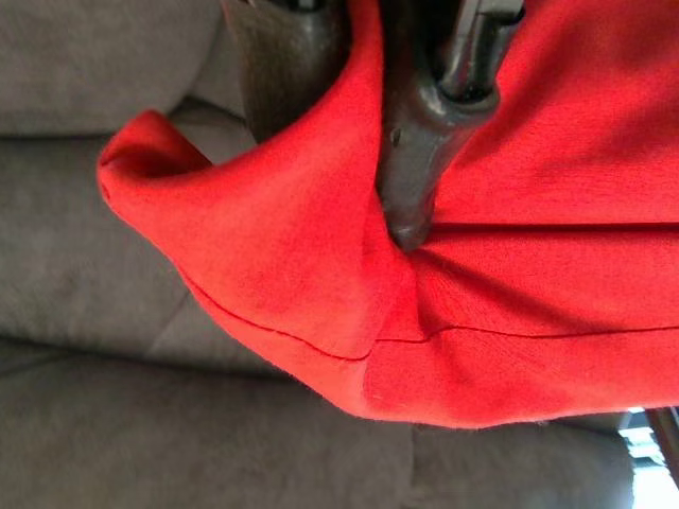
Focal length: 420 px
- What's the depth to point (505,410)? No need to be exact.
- 0.10 metres
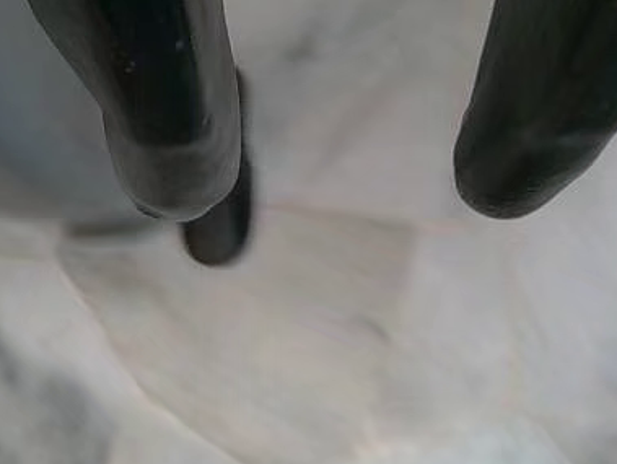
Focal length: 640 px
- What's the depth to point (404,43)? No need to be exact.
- 0.59 metres
